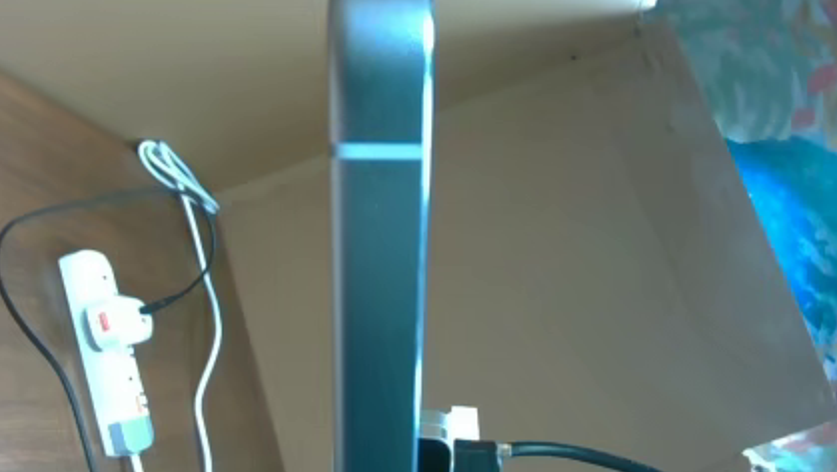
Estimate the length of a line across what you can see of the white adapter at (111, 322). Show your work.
True span ≈ 20.2 cm
Endpoints: (95, 251), (142, 450)
Span in pixels = √((142 − 95)² + (450 − 251)²) = 204 px
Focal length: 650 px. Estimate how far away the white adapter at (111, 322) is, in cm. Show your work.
Depth = focal length × true span / span in pixels = 650 × 20.2 / 204 = 64.4 cm
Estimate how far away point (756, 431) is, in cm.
86.2
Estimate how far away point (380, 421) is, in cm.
6.6
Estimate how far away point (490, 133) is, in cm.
98.8
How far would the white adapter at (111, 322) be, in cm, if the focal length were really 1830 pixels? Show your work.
Depth = focal length × true span / span in pixels = 1830 × 20.2 / 204 = 181.2 cm
